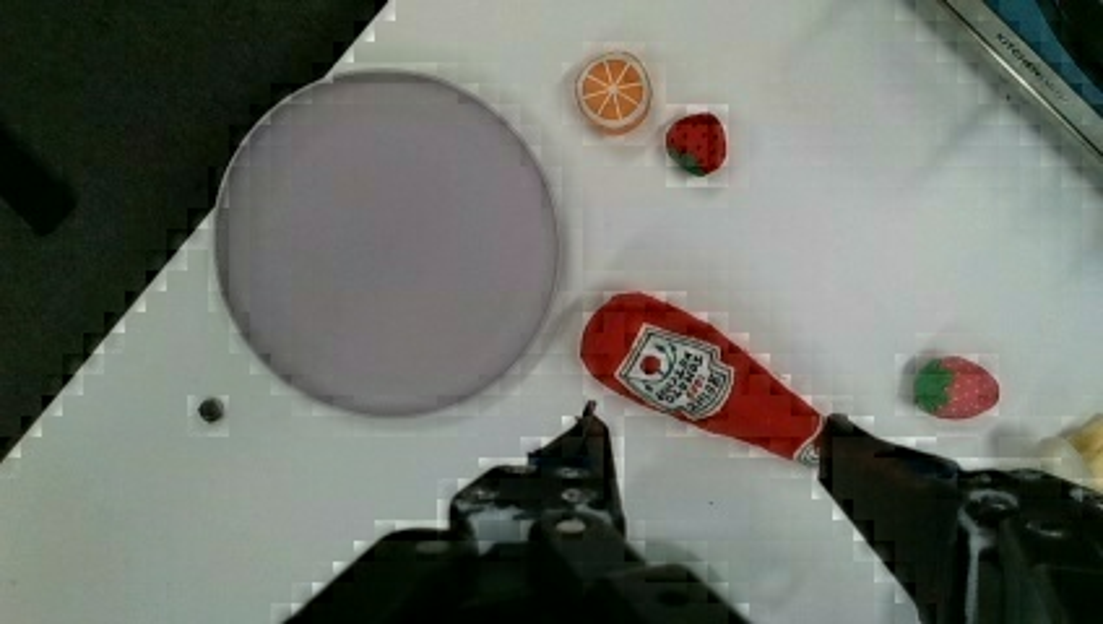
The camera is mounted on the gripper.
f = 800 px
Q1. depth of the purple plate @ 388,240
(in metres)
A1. 0.564

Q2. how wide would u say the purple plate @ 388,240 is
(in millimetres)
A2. 233

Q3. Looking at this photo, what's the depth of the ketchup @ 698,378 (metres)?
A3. 0.539

